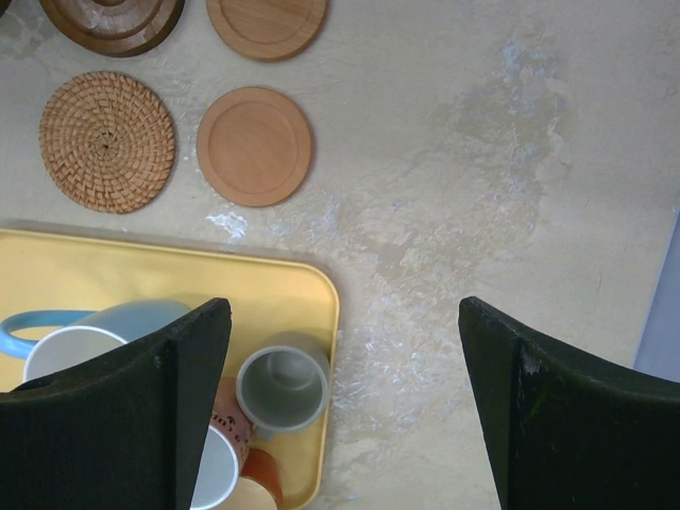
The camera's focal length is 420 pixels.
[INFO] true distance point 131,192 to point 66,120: 74 mm
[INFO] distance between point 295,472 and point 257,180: 253 mm
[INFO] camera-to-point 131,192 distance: 329 mm
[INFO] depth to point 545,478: 86 mm
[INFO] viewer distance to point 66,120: 322 mm
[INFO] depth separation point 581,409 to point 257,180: 252 mm
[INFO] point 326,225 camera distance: 335 mm
